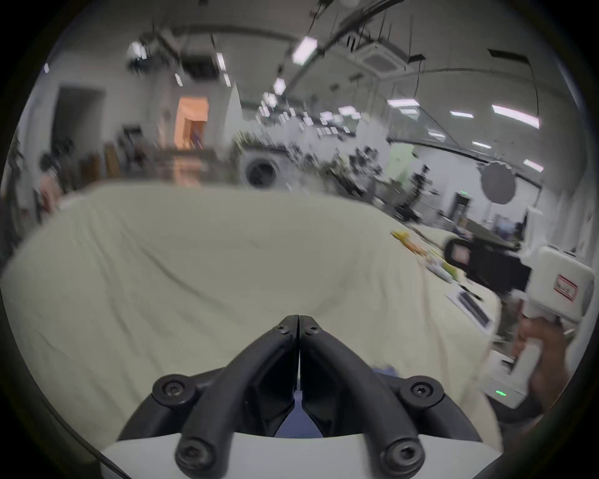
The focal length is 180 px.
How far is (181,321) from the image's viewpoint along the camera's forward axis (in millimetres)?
225

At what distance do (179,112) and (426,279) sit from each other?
309.55 inches

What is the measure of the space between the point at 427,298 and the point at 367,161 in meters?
5.13

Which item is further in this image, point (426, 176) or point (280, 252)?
point (426, 176)

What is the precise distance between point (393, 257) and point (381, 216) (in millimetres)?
607

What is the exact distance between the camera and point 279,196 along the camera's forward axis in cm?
94.0

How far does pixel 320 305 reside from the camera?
1.113 feet

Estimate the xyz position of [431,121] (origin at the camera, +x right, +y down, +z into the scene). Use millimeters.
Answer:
(6440, -5802, 5718)

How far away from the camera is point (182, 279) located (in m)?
0.29

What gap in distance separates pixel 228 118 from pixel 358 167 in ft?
17.58

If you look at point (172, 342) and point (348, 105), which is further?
point (348, 105)

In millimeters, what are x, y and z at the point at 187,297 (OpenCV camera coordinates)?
(-204, 105, 266)

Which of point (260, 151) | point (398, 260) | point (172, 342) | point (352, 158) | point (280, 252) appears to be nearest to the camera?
point (172, 342)

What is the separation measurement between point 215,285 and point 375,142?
798.5 centimetres

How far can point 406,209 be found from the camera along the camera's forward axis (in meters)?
3.79

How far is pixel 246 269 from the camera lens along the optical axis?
0.38 metres

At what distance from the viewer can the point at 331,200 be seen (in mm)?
1120

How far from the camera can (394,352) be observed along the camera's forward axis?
0.26 m

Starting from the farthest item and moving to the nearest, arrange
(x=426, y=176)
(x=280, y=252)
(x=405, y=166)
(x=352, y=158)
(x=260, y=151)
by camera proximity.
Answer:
1. (x=352, y=158)
2. (x=405, y=166)
3. (x=426, y=176)
4. (x=260, y=151)
5. (x=280, y=252)

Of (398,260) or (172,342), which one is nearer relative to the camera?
(172,342)

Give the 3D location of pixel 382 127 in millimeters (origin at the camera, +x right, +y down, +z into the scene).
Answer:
(3497, -4735, 5963)

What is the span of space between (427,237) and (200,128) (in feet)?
24.12

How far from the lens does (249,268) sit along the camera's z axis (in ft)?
1.25
